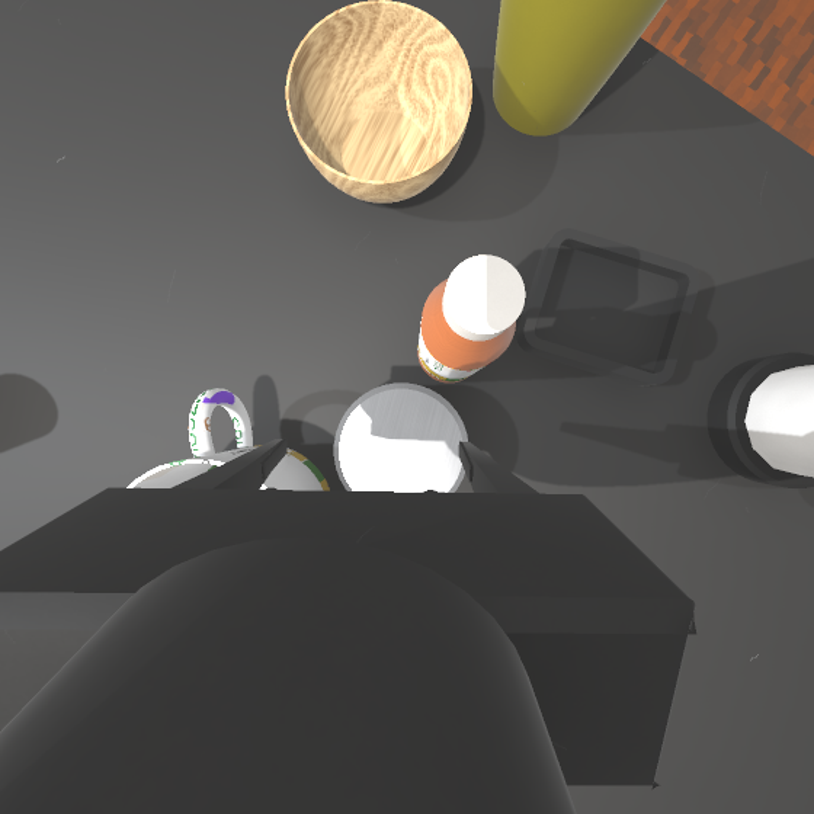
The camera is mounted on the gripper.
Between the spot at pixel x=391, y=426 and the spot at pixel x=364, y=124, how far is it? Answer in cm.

Roughly 21.7 cm.

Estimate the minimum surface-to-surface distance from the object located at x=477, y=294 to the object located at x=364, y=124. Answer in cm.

Roughly 7.2 cm.

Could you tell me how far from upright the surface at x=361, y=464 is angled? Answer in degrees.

Roughly 90°.

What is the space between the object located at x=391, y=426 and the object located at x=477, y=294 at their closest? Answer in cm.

Roughly 1.0 cm.

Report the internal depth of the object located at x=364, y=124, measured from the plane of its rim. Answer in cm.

Roughly 5.2 cm.

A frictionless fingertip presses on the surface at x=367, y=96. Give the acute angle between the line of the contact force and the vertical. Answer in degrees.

Roughly 51°.

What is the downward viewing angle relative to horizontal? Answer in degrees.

Roughly 89°.

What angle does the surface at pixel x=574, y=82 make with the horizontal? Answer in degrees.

Roughly 83°.

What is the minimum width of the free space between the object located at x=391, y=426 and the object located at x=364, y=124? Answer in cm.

Roughly 11.4 cm.

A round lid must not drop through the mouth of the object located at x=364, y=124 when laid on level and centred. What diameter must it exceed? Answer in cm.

Roughly 10.4 cm.

